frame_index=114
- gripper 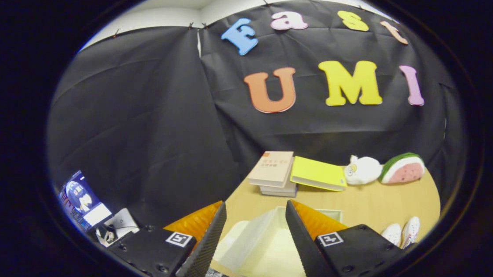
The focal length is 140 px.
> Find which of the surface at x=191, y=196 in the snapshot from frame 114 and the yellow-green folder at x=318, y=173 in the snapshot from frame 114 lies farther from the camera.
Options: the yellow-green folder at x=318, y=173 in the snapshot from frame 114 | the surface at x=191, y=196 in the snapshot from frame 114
the surface at x=191, y=196 in the snapshot from frame 114
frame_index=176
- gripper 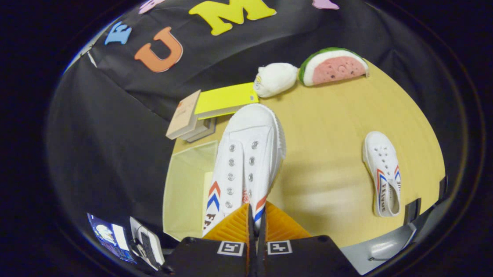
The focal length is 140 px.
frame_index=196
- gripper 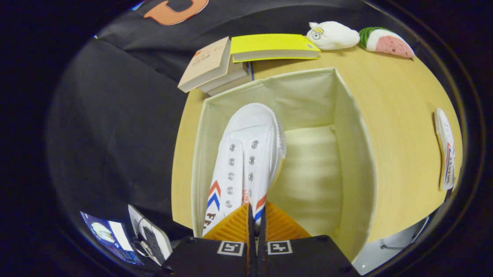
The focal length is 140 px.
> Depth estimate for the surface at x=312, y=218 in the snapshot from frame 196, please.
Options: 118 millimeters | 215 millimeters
215 millimeters
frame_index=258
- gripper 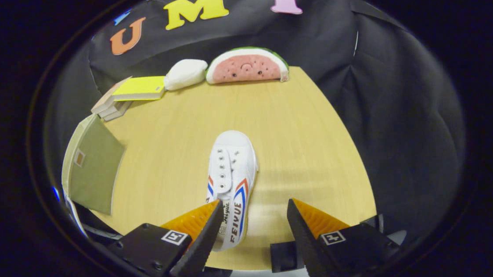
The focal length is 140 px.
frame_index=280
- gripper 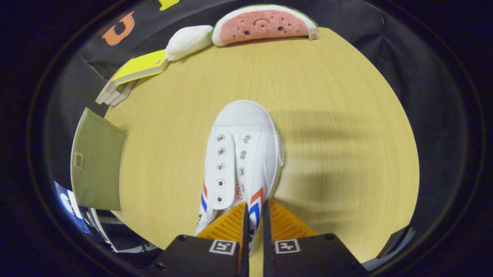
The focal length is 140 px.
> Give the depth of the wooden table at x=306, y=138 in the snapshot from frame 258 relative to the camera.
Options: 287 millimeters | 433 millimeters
287 millimeters
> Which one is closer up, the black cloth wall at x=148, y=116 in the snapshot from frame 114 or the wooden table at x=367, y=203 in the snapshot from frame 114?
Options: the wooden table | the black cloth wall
the wooden table
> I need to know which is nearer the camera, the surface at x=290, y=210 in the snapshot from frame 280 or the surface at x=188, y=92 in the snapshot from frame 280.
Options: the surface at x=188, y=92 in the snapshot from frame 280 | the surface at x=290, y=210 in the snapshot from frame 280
the surface at x=290, y=210 in the snapshot from frame 280
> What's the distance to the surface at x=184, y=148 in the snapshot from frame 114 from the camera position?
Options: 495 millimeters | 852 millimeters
852 millimeters
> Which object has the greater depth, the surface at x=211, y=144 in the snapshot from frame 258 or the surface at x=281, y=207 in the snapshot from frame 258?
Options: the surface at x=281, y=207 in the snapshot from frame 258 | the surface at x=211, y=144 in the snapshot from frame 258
the surface at x=211, y=144 in the snapshot from frame 258
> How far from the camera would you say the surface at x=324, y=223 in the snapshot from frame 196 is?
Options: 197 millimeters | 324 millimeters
197 millimeters
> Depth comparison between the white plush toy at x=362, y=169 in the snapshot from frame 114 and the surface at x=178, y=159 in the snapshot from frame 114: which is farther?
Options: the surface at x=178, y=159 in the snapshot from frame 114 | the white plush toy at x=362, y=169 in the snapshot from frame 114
the surface at x=178, y=159 in the snapshot from frame 114
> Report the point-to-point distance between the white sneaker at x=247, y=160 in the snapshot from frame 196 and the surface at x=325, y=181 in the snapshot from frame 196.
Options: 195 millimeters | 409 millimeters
195 millimeters
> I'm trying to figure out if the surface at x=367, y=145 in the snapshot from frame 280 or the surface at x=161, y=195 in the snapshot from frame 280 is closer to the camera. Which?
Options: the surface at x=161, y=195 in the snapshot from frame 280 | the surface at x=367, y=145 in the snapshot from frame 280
the surface at x=367, y=145 in the snapshot from frame 280
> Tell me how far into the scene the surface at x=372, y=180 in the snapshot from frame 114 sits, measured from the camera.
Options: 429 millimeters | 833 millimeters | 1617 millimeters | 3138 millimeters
429 millimeters
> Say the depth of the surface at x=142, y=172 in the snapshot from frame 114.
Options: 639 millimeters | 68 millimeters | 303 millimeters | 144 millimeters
639 millimeters
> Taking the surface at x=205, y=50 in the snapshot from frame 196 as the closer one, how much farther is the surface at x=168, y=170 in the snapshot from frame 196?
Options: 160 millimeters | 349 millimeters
349 millimeters
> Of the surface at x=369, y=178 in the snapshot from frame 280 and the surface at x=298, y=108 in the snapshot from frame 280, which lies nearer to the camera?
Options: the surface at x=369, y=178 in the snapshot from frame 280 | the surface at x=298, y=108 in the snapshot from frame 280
the surface at x=369, y=178 in the snapshot from frame 280
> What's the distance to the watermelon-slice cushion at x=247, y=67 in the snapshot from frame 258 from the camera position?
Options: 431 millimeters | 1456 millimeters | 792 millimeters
431 millimeters
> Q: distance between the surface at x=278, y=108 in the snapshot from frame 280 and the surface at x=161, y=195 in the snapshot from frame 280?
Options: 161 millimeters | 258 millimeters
258 millimeters
